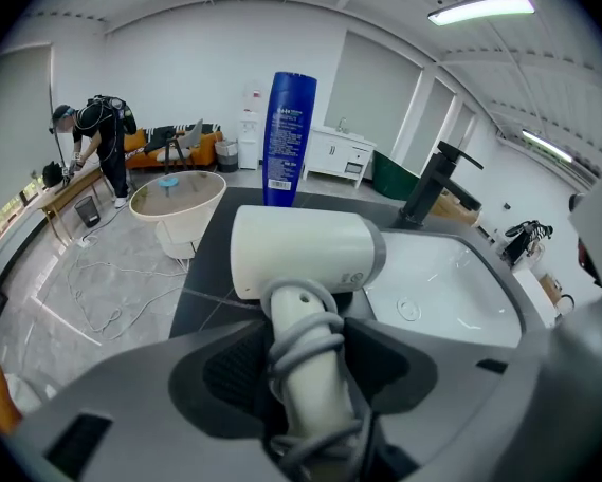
Prompt: Find the depth of pixel x=216, y=302. (in centimetres) Reply in plain English.
Response: Pixel x=216, y=302 sits 11.5 centimetres from the camera.

Prompt: Find the depth of pixel x=234, y=210. (in centimetres) Reply in plain English.
Response: Pixel x=234, y=210 sits 21.0 centimetres from the camera.

Prompt: Find the depth of pixel x=313, y=142. (in centimetres) Reply in plain English.
Response: Pixel x=313, y=142 sits 195.0 centimetres from the camera.

Prompt: Find the depth of pixel x=305, y=116. (in centimetres) Reply in plain English.
Response: Pixel x=305, y=116 sits 15.6 centimetres from the camera.

